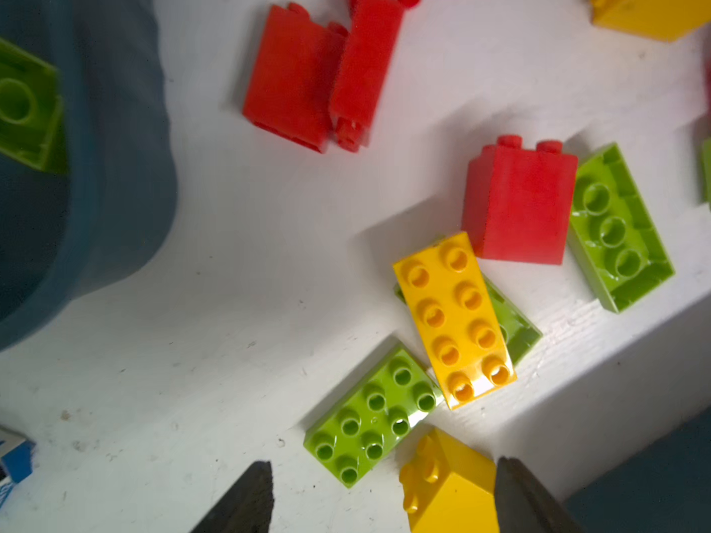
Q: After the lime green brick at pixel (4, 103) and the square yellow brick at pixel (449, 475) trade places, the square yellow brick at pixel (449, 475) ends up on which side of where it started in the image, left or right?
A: left
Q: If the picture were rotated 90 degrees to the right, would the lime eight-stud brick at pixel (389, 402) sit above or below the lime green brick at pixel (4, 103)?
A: below
